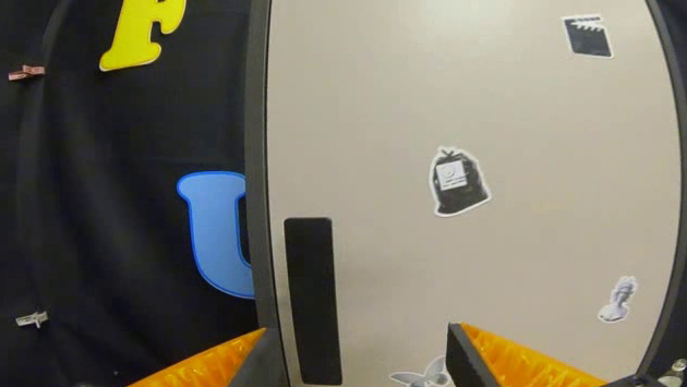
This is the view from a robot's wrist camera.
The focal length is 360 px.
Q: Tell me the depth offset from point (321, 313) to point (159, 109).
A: Roughly 0.446 meters
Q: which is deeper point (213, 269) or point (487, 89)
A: Point (213, 269)
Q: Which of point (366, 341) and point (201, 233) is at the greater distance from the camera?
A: Point (201, 233)
